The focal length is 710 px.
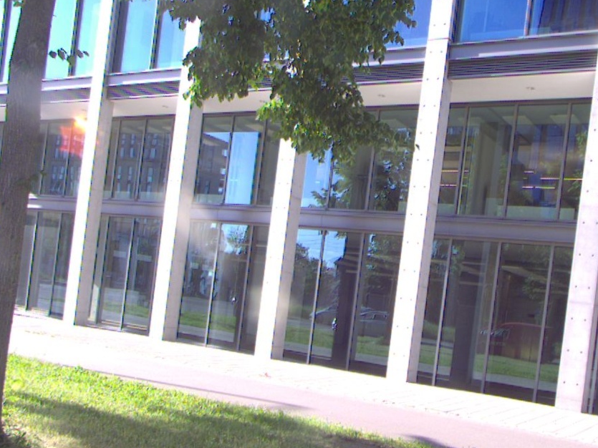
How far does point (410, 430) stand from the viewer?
9364mm

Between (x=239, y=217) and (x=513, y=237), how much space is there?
8.23 m

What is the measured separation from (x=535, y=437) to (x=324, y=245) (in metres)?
10.1

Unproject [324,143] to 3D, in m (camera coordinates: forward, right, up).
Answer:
(6.83, 0.25, 0.72)

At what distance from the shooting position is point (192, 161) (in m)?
20.1

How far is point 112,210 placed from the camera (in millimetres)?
24143

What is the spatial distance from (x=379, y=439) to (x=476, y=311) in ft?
29.1

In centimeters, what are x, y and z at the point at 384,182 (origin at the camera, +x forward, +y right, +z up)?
(3065, 375, 171)

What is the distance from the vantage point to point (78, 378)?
10693 millimetres

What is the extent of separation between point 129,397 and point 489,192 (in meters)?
11.9

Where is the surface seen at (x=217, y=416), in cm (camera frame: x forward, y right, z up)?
(880, -103, -233)

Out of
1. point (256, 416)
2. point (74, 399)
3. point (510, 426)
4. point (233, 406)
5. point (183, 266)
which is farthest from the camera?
point (183, 266)

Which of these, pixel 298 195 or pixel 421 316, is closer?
pixel 421 316

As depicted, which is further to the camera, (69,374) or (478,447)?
(69,374)

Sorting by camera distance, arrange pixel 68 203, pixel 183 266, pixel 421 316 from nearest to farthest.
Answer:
pixel 421 316, pixel 183 266, pixel 68 203

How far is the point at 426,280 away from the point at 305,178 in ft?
14.3

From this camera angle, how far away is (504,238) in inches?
632

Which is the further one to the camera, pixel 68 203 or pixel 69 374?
pixel 68 203

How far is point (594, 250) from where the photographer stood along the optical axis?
13.2 meters

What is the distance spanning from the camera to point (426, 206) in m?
15.4

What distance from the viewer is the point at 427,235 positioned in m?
15.4

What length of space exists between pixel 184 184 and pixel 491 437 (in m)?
12.6

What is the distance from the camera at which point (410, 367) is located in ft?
49.6
